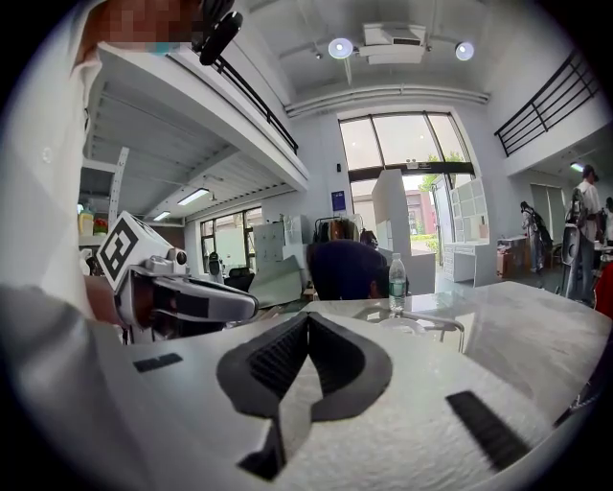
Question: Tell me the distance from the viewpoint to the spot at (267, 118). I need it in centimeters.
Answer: Looks like 220 centimeters.

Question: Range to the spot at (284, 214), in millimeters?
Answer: Somewhere near 3629 millimeters.

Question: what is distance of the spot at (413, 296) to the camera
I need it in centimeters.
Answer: Roughly 58 centimeters from the viewpoint.

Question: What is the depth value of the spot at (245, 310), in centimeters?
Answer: I'd estimate 14 centimeters.

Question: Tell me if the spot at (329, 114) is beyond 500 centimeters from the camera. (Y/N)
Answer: N

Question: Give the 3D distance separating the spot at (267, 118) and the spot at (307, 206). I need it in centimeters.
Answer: They're about 208 centimeters apart.

